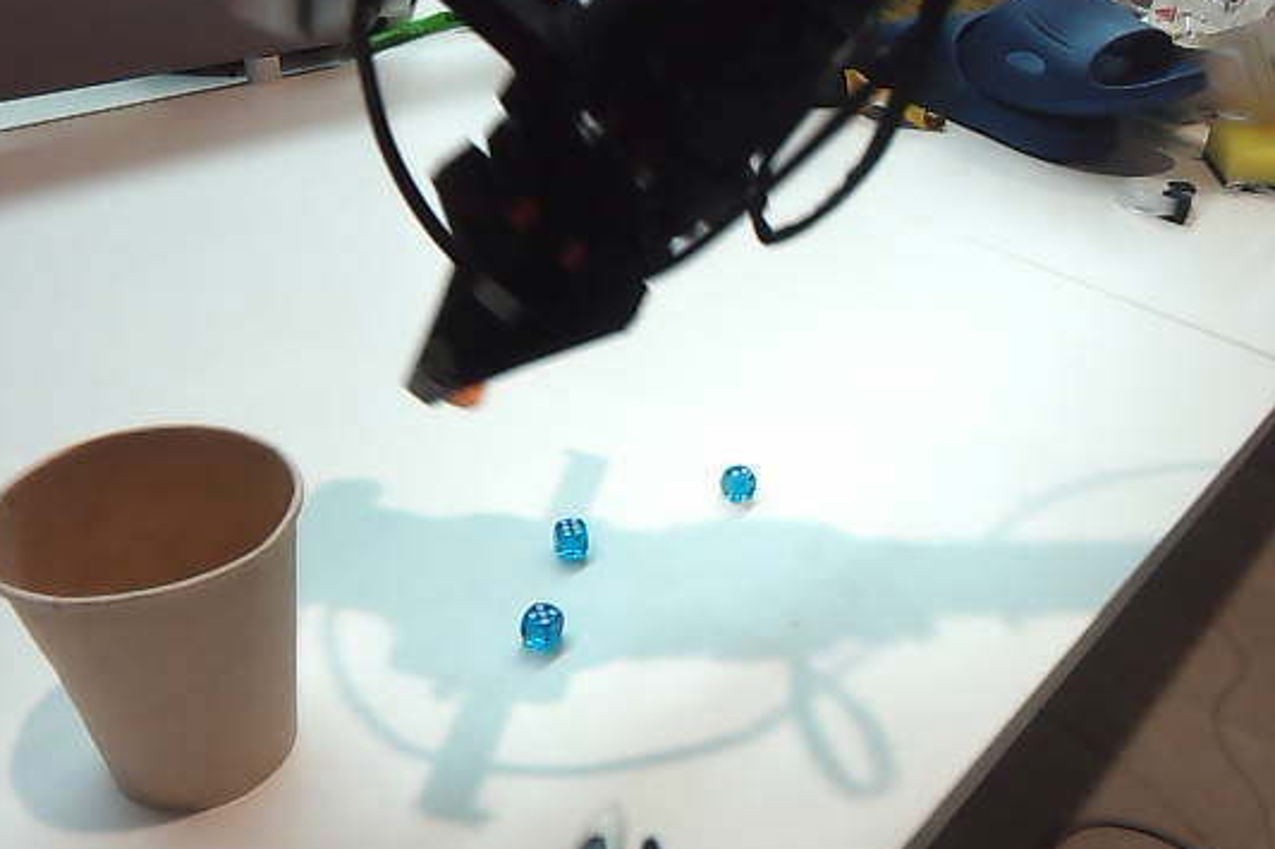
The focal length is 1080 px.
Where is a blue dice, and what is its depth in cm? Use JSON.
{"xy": [541, 622], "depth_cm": 37.8}
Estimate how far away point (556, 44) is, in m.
0.254
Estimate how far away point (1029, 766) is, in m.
1.306
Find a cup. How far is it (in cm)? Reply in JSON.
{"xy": [137, 551], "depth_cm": 31.6}
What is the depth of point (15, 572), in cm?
27.1
